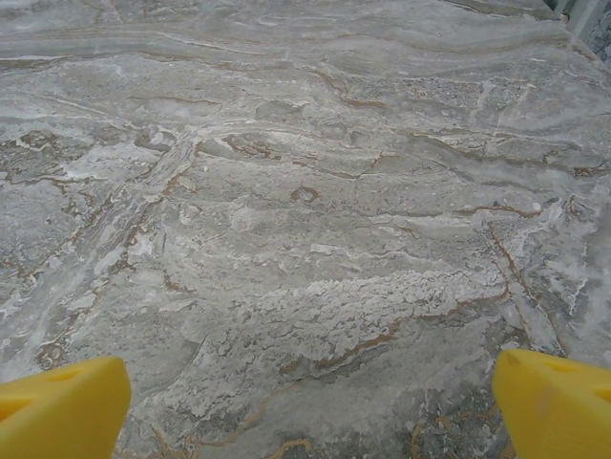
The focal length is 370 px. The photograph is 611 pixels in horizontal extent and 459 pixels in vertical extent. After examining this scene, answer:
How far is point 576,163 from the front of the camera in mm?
217

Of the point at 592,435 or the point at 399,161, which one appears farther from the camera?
the point at 399,161

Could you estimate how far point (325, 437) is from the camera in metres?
0.134

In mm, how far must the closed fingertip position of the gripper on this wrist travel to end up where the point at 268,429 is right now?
59

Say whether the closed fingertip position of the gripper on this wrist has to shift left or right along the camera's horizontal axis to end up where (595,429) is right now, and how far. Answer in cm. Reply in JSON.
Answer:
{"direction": "right", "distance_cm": 4.8}

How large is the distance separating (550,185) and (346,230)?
12.1 centimetres

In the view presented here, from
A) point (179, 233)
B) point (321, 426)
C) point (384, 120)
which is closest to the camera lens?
point (321, 426)

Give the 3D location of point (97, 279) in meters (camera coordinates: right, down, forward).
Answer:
(-0.098, 0.023, 0.173)

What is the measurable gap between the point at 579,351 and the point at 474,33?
0.270 meters

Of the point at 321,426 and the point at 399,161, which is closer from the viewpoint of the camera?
the point at 321,426

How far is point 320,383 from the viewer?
0.145 meters

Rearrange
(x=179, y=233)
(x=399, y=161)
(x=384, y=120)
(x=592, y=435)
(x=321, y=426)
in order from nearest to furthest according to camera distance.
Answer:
(x=592, y=435) < (x=321, y=426) < (x=179, y=233) < (x=399, y=161) < (x=384, y=120)

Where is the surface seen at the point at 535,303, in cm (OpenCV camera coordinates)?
(10.2, 3.3, 16.4)

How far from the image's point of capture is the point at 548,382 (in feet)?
0.244

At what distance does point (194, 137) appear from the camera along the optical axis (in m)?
0.234

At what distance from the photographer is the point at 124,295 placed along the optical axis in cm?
16.9

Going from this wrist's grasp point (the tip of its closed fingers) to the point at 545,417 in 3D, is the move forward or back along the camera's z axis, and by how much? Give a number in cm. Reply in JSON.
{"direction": "back", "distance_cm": 1.8}

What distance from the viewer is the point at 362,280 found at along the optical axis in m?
0.172

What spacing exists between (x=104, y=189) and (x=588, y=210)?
0.264 metres

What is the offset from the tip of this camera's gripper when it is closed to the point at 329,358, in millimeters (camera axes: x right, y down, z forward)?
(8, 17, 58)

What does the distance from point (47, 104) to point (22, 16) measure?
0.154m

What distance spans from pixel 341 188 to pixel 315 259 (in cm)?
4.8

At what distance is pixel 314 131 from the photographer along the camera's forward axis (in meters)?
0.236

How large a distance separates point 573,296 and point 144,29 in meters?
0.367

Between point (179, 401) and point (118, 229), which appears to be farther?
point (118, 229)

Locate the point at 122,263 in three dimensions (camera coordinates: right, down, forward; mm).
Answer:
(-89, 16, 179)

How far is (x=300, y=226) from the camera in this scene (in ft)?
0.628
